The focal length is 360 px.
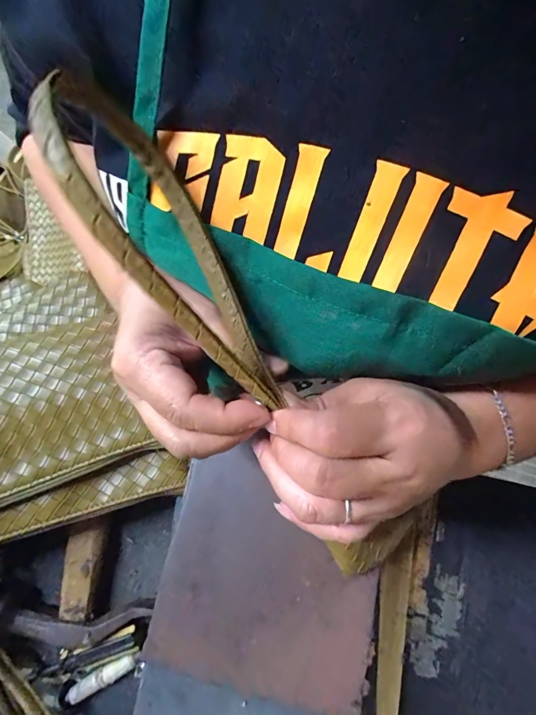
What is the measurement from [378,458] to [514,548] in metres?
0.29

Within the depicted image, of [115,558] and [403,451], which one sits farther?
[115,558]

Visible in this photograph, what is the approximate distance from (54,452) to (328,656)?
0.22m

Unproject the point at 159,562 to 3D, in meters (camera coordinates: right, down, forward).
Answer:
(-0.096, 0.180, 0.314)

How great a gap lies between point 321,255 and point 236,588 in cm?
20.8

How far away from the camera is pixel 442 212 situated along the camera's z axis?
5.66 inches

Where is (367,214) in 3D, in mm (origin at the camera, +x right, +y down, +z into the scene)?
(43, -61, 153)

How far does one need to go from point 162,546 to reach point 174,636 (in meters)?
0.10

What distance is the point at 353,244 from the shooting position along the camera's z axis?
0.16m

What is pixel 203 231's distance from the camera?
0.16 meters

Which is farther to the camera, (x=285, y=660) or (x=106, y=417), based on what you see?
(x=106, y=417)

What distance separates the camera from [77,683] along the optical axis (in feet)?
0.93

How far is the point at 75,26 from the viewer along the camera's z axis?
0.492 ft

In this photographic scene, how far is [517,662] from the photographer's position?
307mm

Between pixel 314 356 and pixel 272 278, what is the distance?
4.5 centimetres

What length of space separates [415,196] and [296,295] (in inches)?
2.48

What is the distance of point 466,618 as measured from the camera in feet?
1.04

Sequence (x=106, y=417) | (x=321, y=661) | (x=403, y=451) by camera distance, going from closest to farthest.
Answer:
(x=403, y=451) < (x=321, y=661) < (x=106, y=417)

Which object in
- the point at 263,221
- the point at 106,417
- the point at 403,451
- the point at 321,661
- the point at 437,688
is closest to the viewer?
the point at 403,451

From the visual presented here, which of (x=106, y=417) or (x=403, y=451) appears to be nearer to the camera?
(x=403, y=451)

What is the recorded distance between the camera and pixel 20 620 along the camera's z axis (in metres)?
0.28

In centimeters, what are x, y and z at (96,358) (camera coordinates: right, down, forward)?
(-12.8, 0.1, 26.6)

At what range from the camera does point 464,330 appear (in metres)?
0.15
